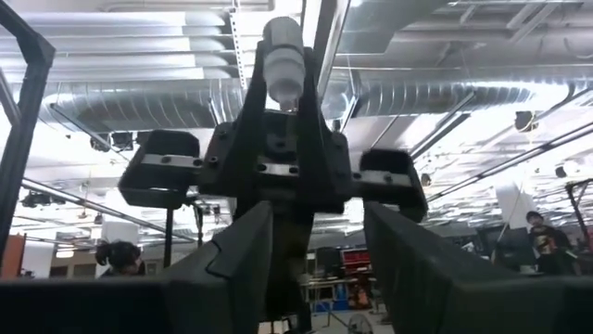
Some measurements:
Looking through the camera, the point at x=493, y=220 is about 4239 mm away.
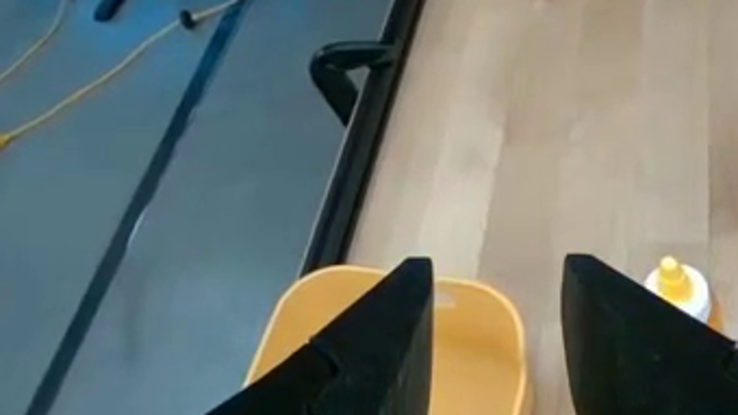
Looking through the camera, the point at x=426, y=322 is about 89 mm away.
